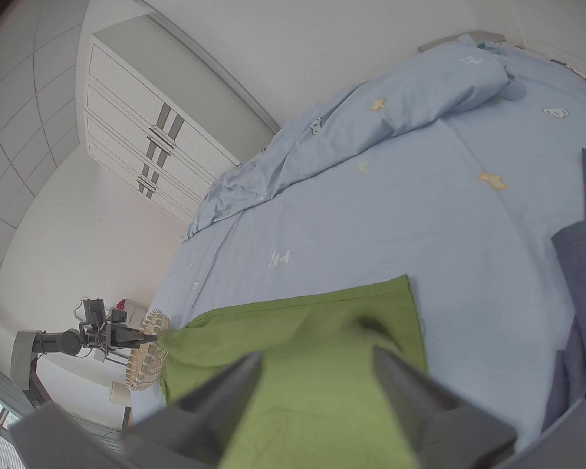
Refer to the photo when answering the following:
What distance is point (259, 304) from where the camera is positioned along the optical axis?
0.298m

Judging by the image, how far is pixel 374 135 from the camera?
1.122ft

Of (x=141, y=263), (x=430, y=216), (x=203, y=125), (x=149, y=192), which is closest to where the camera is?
(x=430, y=216)

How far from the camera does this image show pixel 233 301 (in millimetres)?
362

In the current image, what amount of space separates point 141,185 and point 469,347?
2650mm

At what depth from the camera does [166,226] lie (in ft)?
7.784

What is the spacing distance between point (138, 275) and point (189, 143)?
231.8 cm

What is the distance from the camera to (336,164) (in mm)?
410

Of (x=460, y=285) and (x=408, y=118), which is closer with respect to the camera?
(x=460, y=285)

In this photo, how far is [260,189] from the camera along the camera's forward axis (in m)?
0.573

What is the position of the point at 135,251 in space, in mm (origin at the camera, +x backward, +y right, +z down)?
(-2300, -2221, 182)

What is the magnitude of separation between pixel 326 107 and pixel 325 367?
0.595 meters

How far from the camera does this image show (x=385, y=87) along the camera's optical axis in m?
0.335

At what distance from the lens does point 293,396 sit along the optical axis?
6.31 inches

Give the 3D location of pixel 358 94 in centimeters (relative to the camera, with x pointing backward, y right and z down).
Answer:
(-41.3, 15.5, -35.5)

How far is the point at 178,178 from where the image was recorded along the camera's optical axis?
159.0cm

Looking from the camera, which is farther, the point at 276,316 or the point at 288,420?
the point at 276,316

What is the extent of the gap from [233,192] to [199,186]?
3.683 feet

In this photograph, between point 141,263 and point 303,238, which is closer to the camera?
point 303,238

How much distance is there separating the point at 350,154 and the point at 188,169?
1.490 meters

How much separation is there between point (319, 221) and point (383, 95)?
301mm

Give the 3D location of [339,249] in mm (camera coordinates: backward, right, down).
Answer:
(-256, 64, 20)

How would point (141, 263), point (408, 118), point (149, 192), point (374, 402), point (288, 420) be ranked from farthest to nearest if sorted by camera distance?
point (141, 263) → point (149, 192) → point (408, 118) → point (288, 420) → point (374, 402)
